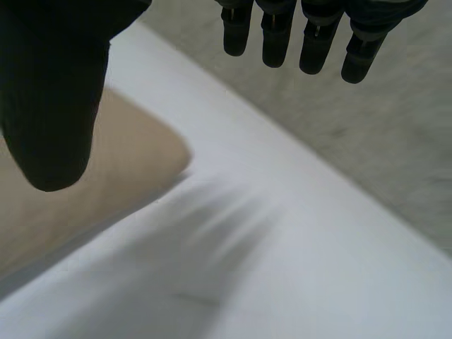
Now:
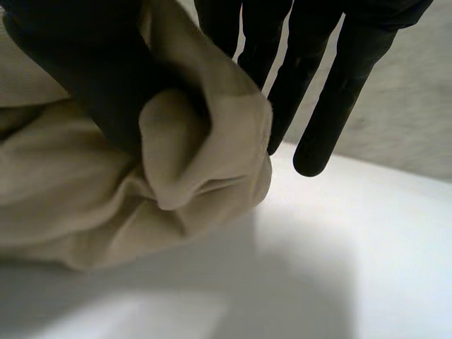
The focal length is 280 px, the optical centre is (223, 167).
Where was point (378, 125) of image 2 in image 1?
[354, 140]
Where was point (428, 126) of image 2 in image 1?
[391, 157]
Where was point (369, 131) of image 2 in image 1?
[344, 142]
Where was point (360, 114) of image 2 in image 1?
[343, 124]
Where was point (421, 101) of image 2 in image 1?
[396, 134]
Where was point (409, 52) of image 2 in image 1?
[407, 88]
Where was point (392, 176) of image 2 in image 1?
[341, 187]
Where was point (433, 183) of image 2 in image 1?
[371, 205]
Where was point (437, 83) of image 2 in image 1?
[415, 125]
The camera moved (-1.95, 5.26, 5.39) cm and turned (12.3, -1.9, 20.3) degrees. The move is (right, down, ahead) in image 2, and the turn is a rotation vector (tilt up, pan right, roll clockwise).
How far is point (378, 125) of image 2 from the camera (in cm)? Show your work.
Match in image 1: (354, 140)
Lens distortion: small
Corrected for the turn = (354, 140) rotated by (-12.3, 1.9, -20.3) degrees = (356, 154)
Parallax in y = 154 - 125 = 29 px
Pixels from centre = 154 - 167 = -13 px
Depth = (focal length * move down - pixels from centre * move ahead) / parallax = (280 * 5.26 - (-13) * 5.39) / 29 = (1472.8 - (-70.07)) / 29 = 1542.87 / 29 = 53.2 cm
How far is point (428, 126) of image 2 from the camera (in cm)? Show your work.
Match in image 1: (391, 157)
Lens distortion: small
Corrected for the turn = (391, 157) rotated by (-12.3, 1.9, -20.3) degrees = (399, 156)
Parallax in y = 156 - 126 = 30 px
Pixels from centre = 156 - 167 = -11 px
Depth = (focal length * move down - pixels from centre * move ahead) / parallax = (280 * 5.26 - (-11) * 5.39) / 30 = (1472.8 - (-59.29)) / 30 = 1532.09 / 30 = 51.1 cm
